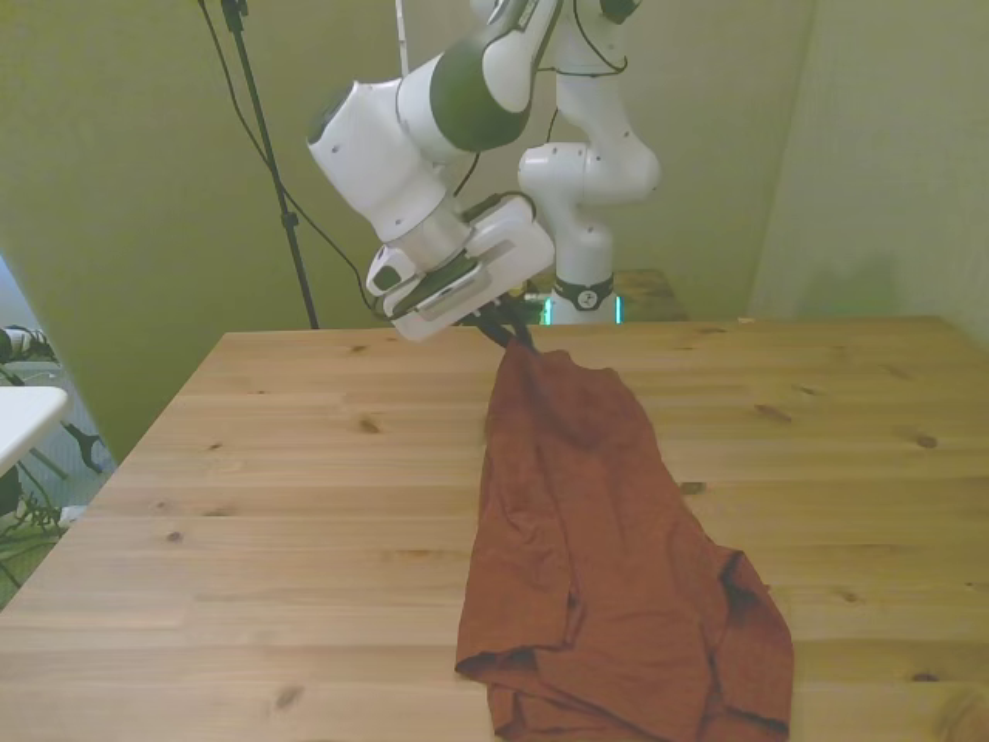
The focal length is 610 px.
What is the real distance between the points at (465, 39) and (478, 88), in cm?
4.9
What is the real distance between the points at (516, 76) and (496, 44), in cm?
3.3
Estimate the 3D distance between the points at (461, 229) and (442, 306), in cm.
9.9
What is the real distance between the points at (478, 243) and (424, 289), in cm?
8.4
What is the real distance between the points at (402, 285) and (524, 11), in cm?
29.3
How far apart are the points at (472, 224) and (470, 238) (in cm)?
2.0
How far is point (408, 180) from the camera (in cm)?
58.2
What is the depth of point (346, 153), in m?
0.56
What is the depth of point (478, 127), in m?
0.55
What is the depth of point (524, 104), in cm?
56.7
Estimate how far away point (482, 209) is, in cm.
62.8
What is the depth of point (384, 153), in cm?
56.3
